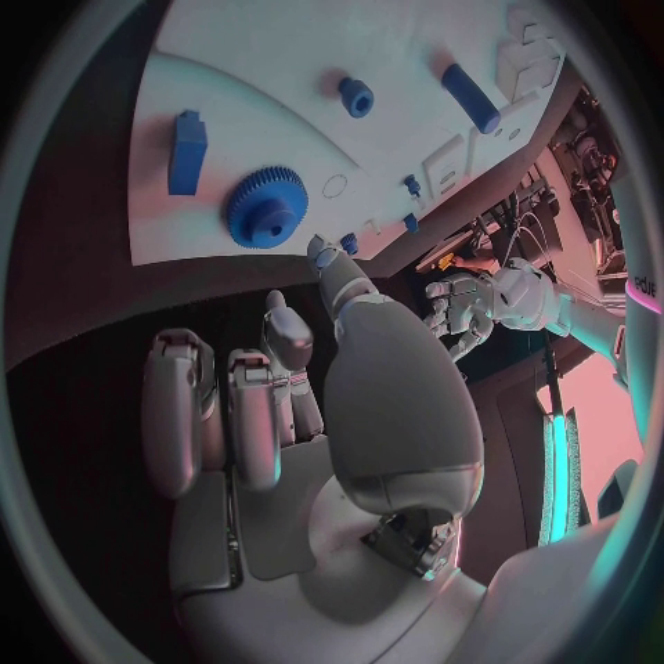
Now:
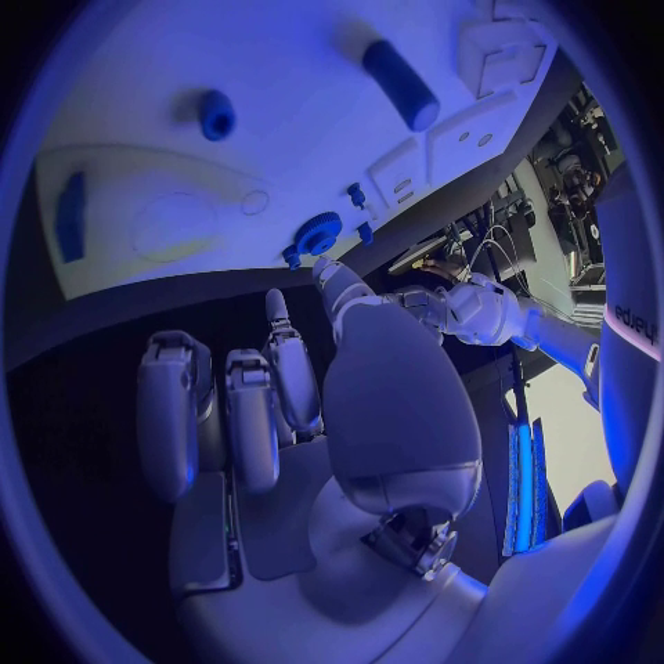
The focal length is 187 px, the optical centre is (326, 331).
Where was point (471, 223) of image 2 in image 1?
[498, 214]
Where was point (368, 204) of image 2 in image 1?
[420, 193]
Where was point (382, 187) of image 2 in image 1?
[432, 179]
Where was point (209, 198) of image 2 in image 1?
[301, 175]
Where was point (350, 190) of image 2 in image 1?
[407, 181]
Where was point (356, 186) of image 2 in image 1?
[411, 177]
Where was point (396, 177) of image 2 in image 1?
[444, 170]
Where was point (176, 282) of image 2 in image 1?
[242, 265]
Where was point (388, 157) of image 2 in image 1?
[440, 151]
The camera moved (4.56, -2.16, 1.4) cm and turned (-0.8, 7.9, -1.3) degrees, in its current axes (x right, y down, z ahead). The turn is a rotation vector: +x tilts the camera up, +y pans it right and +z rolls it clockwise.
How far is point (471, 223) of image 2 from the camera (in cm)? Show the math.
In image 1: (498, 214)
Lens distortion: too large to triangulate
Depth by eye ≈ 62.4 cm
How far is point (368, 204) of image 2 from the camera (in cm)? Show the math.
In image 1: (420, 193)
Lens distortion: too large to triangulate
Depth by eye ≈ 21.3 cm
